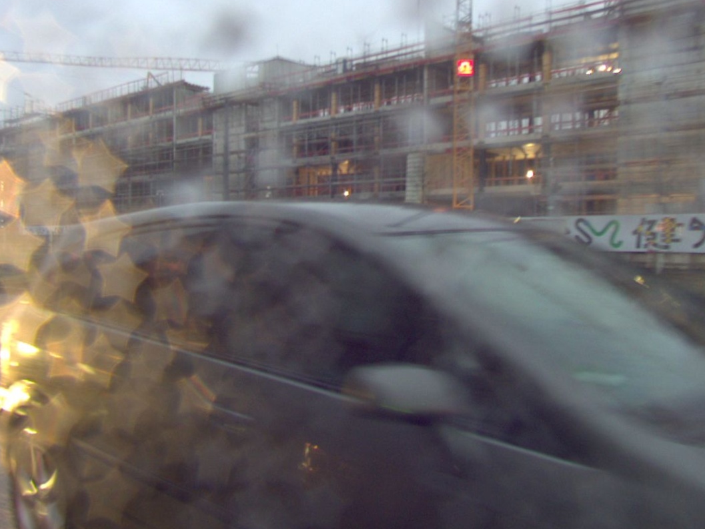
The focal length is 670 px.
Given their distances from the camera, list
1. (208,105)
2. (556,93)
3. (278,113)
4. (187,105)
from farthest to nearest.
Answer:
(187,105)
(208,105)
(278,113)
(556,93)

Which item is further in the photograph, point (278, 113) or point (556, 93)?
point (278, 113)

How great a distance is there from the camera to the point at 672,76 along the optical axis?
42.0 meters

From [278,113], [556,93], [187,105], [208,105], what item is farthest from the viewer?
[187,105]

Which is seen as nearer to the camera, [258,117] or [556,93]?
[556,93]

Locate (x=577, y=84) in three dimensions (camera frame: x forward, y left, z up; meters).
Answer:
(46.30, -15.94, 12.33)

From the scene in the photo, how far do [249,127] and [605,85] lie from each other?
38.3 m

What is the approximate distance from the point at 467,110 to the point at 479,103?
261cm

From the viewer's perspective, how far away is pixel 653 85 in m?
42.9

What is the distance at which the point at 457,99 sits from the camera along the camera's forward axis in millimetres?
48946

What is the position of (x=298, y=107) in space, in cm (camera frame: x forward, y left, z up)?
(6603, 536, 1535)

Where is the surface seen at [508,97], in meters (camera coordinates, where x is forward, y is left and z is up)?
(50.42, -12.01, 12.44)

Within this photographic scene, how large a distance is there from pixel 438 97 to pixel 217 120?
99.3 ft

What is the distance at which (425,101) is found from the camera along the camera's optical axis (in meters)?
55.1

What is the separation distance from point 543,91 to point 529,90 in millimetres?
1069

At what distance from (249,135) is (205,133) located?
879 cm

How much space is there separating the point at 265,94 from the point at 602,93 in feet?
109

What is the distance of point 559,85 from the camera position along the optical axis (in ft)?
155

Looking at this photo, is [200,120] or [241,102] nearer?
[241,102]

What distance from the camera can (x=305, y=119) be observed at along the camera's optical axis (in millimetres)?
64801

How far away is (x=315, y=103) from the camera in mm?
71199

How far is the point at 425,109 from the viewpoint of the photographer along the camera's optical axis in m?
55.2

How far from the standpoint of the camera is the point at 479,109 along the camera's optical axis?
51.5 m
